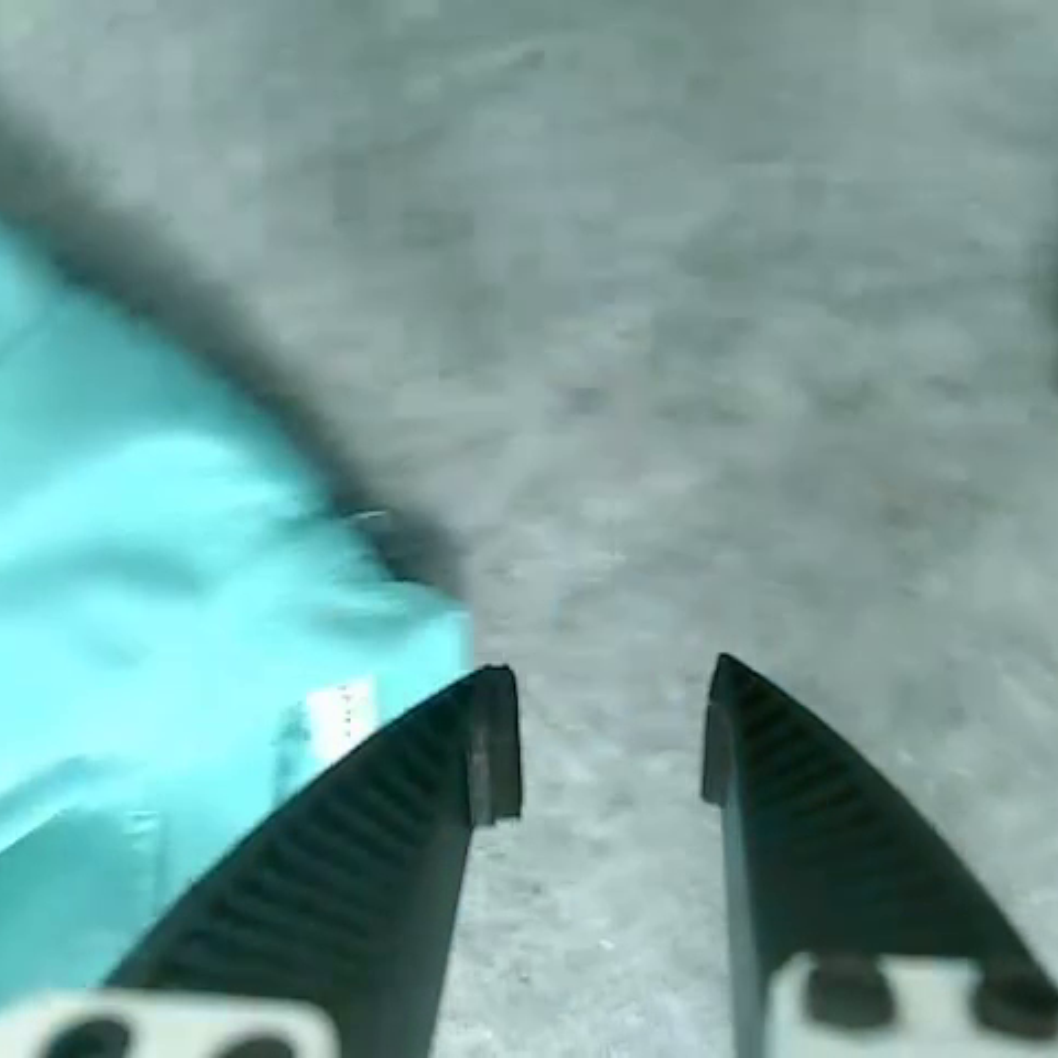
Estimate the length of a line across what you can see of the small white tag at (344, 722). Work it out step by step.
Physical size ≈ 1.1 cm
Edge pixels: (309, 731), (378, 714)
Apparent size = √((378 - 309)² + (731 - 714)²) = 71 px
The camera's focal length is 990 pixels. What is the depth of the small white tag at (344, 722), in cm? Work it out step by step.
Distance from the camera = focal length · physical size / apparent size = 990 · 1.1 / 71 = 15.3 cm
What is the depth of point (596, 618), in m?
0.175
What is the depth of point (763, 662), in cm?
18.2
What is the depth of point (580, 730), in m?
0.188
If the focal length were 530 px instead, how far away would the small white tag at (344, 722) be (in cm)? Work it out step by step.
Distance from the camera = focal length · physical size / apparent size = 530 · 1.1 / 71 = 8.2 cm
